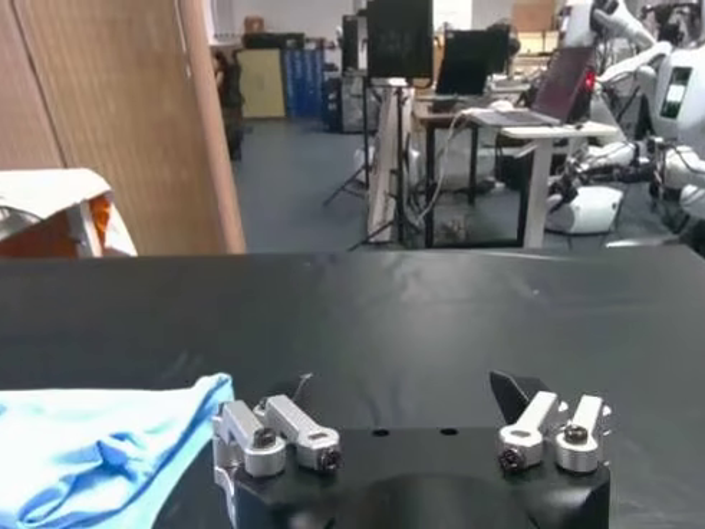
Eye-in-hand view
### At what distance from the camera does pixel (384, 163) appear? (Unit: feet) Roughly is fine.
8ft

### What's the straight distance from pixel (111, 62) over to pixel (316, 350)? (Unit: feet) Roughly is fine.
6ft

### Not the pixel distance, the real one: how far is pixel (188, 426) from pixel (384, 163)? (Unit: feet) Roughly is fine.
8ft

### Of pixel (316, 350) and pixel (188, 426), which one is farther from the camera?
Pixel (316, 350)

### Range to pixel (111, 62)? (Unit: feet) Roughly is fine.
6ft

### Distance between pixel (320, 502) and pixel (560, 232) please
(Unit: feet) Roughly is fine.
10ft

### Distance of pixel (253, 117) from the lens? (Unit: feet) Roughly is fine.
23ft

